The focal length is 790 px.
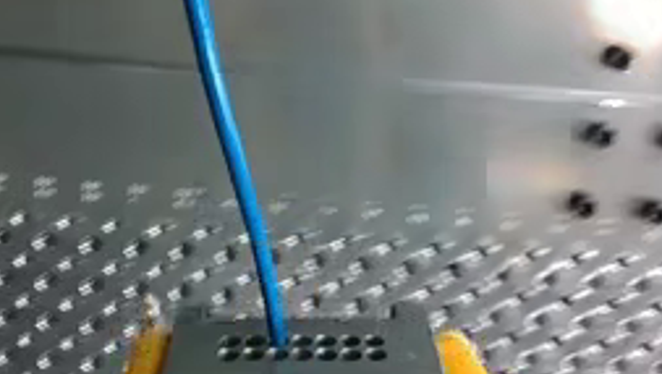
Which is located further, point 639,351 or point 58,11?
point 639,351

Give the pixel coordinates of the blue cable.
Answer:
[223,126]

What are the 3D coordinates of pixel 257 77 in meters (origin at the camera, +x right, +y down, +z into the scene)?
(-0.029, -0.044, 0.318)

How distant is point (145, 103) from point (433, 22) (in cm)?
11.9

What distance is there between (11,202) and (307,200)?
0.13 metres

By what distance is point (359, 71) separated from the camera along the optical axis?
31.8 cm

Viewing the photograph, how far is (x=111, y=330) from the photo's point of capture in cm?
35.5

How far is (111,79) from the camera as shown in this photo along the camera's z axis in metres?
0.32

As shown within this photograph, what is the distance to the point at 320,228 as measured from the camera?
34.0cm

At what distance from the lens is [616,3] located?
1.019 feet

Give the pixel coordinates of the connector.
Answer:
(304,359)

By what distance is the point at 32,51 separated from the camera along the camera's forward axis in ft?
1.03

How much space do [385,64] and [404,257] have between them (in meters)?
0.08

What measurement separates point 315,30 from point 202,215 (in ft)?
0.30

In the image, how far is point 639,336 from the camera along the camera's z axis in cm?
35.7

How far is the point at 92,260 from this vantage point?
34.4 cm

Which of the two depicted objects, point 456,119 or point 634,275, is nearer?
point 456,119

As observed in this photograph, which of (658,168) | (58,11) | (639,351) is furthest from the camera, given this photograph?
(639,351)

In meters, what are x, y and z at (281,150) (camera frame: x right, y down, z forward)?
(-0.021, -0.015, 0.328)
